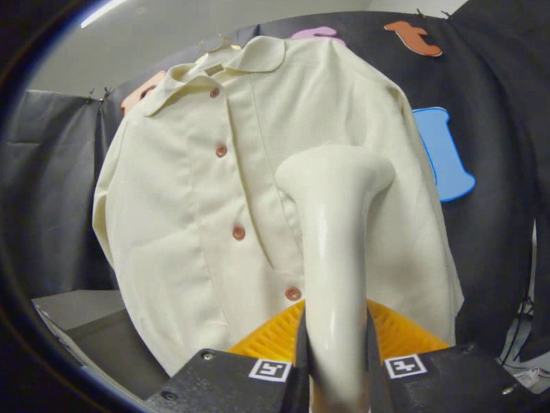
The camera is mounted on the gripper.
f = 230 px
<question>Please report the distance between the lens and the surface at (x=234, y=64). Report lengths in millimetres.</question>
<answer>Depth: 256 millimetres.</answer>
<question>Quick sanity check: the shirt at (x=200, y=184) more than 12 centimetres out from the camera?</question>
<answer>Yes</answer>
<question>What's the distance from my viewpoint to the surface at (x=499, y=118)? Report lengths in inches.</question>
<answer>Roughly 15.3 inches from the viewpoint.</answer>
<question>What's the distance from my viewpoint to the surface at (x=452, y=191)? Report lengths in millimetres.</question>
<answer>It's roughly 449 millimetres from the lens.</answer>
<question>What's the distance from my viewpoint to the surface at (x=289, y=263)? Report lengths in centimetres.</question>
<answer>Approximately 20.3 centimetres.</answer>
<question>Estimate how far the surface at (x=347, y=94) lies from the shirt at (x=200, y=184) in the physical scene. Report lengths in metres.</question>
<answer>~0.200 metres</answer>
